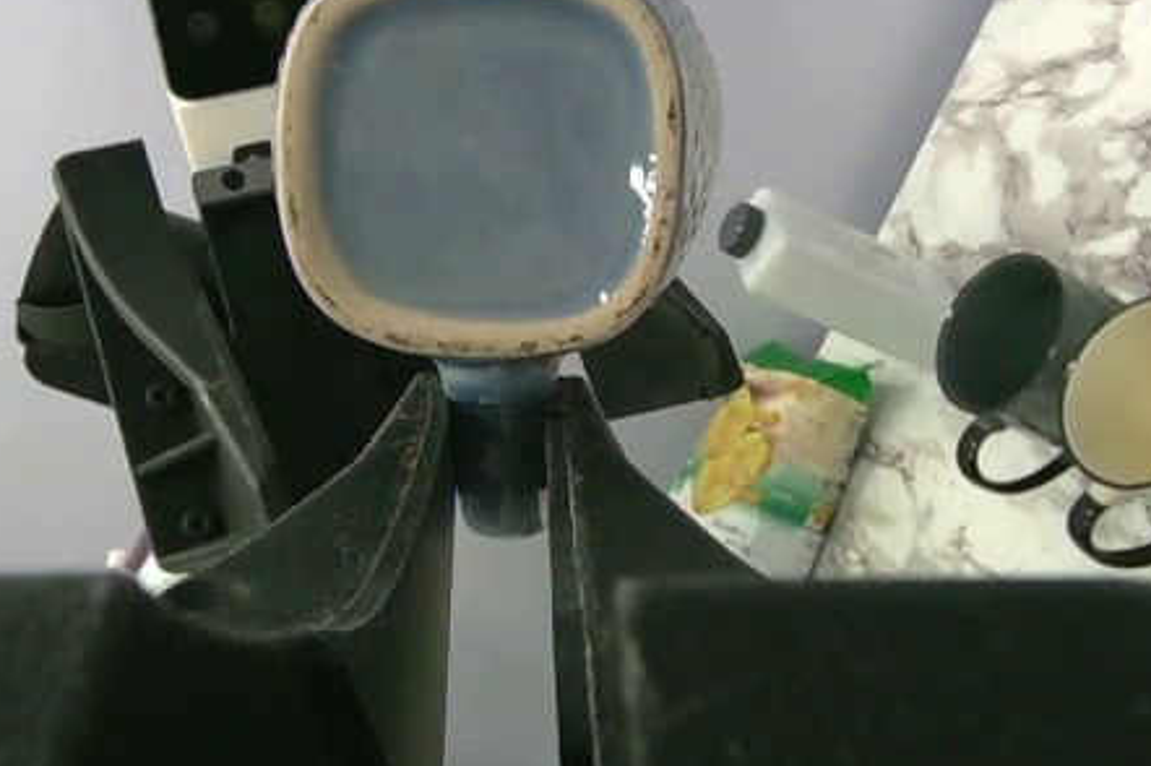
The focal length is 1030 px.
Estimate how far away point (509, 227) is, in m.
0.11
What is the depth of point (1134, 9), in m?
0.67
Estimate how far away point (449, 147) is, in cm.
10.4
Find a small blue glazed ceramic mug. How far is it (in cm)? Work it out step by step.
Position in the image: (498, 105)
Edges: (303, 16), (677, 262)
Span in pixels = √((677 - 303)² + (262 - 16)²) = 448 px
Actual span ≈ 4.5 cm
Distance = focal length × actual span / span in pixels = 1030 × 4.5 / 448 = 10.3 cm
